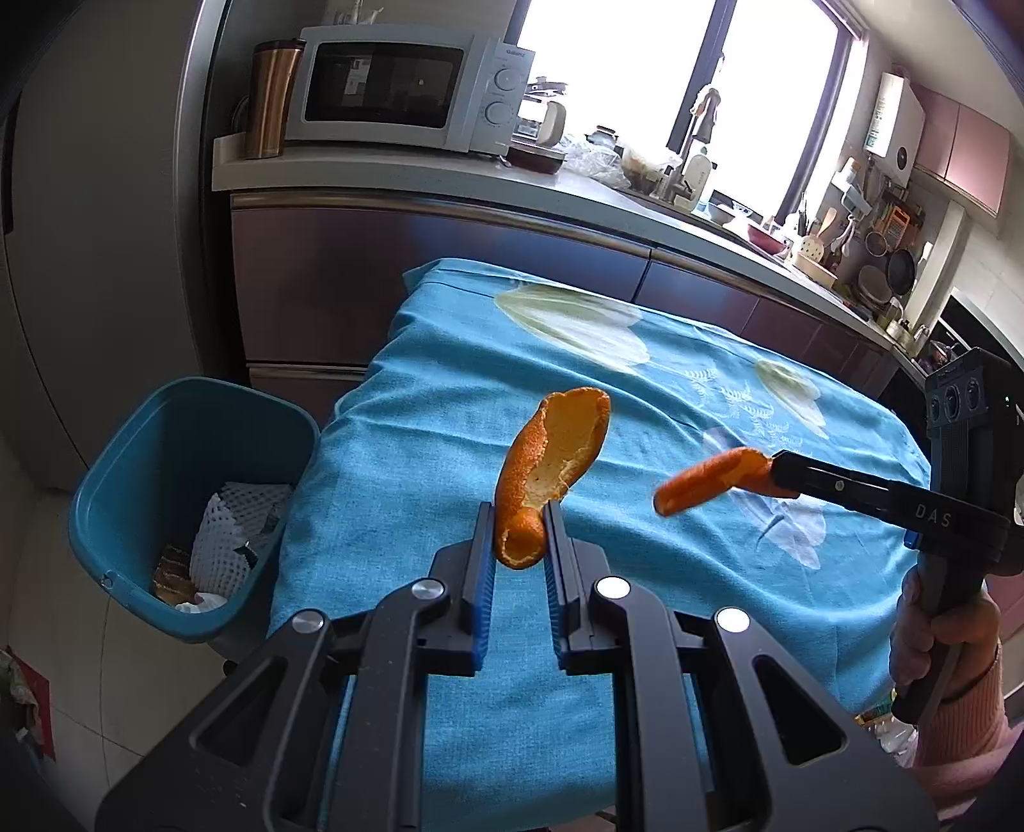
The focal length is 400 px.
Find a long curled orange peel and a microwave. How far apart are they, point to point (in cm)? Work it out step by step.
Long curled orange peel: pixel (551, 461), depth ≈ 13.2 cm
Microwave: pixel (397, 84), depth ≈ 49.6 cm
Offset in the image plane ≈ 64.4 cm
Depth offset = 49.6 - 13.2 = 36.4 cm
Distance = sqrt(offset in the image plane^2 + depth offset^2) = sqrt(64.4^2 + 36.4^2) = 74.0 cm
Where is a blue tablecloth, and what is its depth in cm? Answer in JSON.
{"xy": [397, 487], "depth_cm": 18.8}
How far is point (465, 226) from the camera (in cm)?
55.0
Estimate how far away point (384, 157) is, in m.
0.493
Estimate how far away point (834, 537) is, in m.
0.247
